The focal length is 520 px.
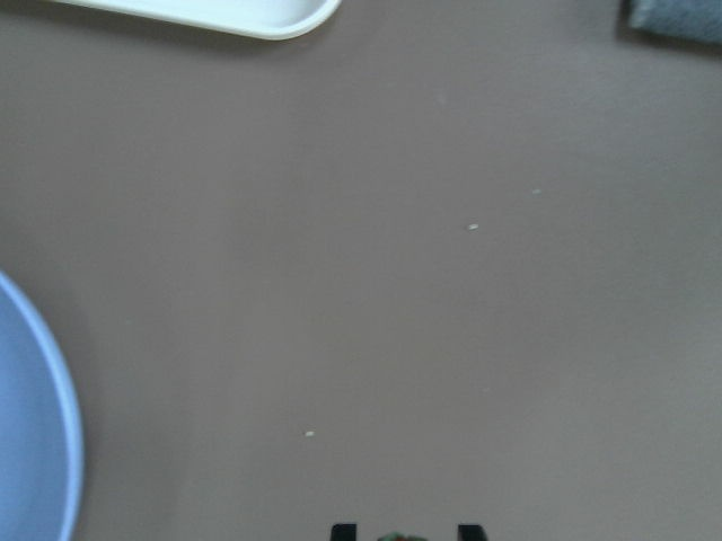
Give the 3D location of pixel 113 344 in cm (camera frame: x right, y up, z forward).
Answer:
(-12.3, -3.7, 25.8)

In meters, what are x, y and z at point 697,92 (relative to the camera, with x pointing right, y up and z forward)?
(0.142, 0.074, 0.220)

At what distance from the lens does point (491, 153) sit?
232 mm

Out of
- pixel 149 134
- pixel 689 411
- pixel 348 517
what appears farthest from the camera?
pixel 149 134

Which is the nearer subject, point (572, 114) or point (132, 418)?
point (572, 114)

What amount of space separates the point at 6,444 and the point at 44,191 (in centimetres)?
13.2

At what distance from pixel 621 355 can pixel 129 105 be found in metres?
0.259

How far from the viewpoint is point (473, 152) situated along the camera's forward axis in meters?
0.233

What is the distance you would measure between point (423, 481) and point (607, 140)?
0.170 meters

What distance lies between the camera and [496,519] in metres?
0.228

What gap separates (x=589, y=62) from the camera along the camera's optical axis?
22.6 centimetres

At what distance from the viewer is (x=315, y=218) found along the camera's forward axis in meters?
0.244

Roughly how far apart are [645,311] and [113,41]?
28.2 centimetres

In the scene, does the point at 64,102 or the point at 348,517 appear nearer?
the point at 348,517

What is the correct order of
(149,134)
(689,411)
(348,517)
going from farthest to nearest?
(149,134)
(348,517)
(689,411)

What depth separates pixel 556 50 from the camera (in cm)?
22.9

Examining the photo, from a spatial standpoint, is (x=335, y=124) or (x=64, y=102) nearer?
(x=335, y=124)

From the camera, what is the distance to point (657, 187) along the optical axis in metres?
0.221

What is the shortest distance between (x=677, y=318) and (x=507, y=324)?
0.070 meters

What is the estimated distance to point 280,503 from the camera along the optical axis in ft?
0.799

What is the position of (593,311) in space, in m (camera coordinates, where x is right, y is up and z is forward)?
(0.099, -0.018, 0.224)

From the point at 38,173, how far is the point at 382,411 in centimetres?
21.2

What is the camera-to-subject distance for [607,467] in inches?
8.73
